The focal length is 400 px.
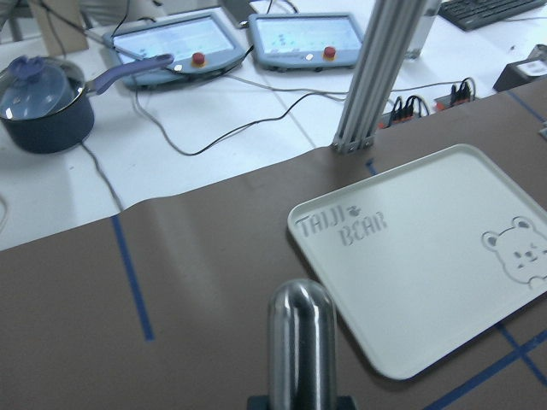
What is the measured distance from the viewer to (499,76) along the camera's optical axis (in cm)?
105.5

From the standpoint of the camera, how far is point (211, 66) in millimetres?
925

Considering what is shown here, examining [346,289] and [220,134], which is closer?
[346,289]

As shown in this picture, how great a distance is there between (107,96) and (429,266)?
0.734 m

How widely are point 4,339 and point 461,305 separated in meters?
0.563

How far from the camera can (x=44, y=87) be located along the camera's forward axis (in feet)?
2.383

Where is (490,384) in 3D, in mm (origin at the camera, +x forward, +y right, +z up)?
(469, 256, -210)

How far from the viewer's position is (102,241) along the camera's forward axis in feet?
1.794

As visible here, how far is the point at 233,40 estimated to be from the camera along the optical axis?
39.63 inches

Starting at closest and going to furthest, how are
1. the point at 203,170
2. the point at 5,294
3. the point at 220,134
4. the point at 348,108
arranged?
1. the point at 5,294
2. the point at 348,108
3. the point at 203,170
4. the point at 220,134

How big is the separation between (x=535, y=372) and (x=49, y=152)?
837 mm

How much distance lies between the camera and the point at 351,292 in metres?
0.531

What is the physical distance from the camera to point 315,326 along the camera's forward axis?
0.120m

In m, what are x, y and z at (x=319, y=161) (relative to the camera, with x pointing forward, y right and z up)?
(0.683, 0.078, 0.080)

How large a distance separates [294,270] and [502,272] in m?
0.302

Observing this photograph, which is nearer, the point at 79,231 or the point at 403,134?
the point at 79,231

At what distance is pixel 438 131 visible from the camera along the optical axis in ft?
2.521

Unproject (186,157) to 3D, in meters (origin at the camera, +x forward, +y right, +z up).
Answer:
(0.763, -0.167, 0.096)

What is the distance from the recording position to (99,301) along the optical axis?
49.1 centimetres

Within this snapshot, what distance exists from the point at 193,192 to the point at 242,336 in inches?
9.54

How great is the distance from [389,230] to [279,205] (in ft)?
0.560

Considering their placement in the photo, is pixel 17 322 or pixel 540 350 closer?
pixel 17 322

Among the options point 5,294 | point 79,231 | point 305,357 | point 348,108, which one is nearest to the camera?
point 305,357
